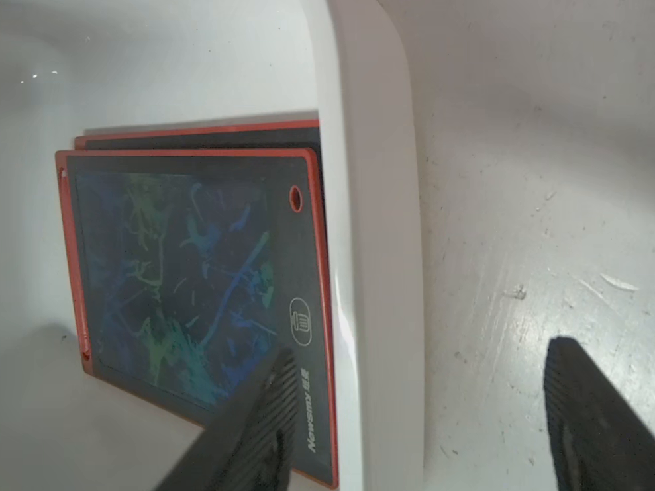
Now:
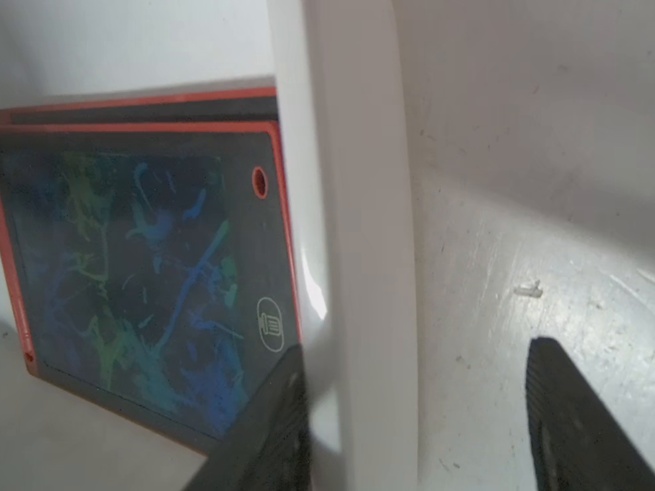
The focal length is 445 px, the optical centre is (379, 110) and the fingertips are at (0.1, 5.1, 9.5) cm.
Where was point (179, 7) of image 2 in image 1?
[231, 59]
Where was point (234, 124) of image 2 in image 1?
[277, 150]
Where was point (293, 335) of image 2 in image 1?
[321, 331]
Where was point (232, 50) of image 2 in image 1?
[276, 89]
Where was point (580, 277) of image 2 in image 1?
[555, 281]
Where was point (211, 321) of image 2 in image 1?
[250, 320]
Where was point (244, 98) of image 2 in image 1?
[286, 129]
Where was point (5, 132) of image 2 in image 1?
[81, 155]
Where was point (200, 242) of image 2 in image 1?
[243, 250]
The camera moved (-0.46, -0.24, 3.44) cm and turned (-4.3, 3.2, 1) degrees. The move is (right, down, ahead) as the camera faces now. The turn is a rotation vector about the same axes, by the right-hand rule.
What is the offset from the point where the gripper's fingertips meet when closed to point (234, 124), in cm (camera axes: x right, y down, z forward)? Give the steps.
Match in image 1: (277, 150)
Lens distortion: small
With the camera's turn undone = (277, 150) rotated by (4.3, -3.2, -1) degrees = (251, 119)
Shift in x = 251 - 234 = 17 px
Pixels from centre = 251 - 379 = -128 px
Depth = (focal length * move right - pixels from centre * move ahead) / shift = (445 * (-0.46) - (-128) * 3.44) / 17 = (-204.7 - (-440.32)) / 17 = 235.62 / 17 = 13.9 cm
Right of the camera = (x - centre x) * depth / focal length = (234 - 379) * 13.9 / 445 = -4.5 cm
Down from the camera = (y - centre y) * depth / focal length = (124 - 110) * 13.9 / 445 = 0.4 cm
Offset = (right, down, depth) - fingertips = (-4.5, 0.4, 13.9) - (0.1, 5.1, 9.5) = (-4.6, -4.7, 4.4) cm
Between the fingers? no
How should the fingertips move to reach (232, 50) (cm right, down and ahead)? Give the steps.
Match in image 1: (276, 89)
Lens distortion: small
With the camera's turn undone = (276, 89) rotated by (4.3, -3.2, -1) degrees = (248, 57)
Shift in x = 248 - 232 = 16 px
Pixels from centre = 248 - 379 = -131 px
Depth = (focal length * move right - pixels from centre * move ahead) / shift = (445 * (-0.46) - (-131) * 3.44) / 16 = (-204.7 - (-450.64)) / 16 = 245.94 / 16 = 15.4 cm
Right of the camera = (x - centre x) * depth / focal length = (232 - 379) * 15.4 / 445 = -5.1 cm
Down from the camera = (y - centre y) * depth / focal length = (50 - 110) * 15.4 / 445 = -2.1 cm
Offset = (right, down, depth) - fingertips = (-5.1, -2.1, 15.4) - (0.1, 5.1, 9.5) = (-5.2, -7.2, 5.9) cm
Between the fingers? no
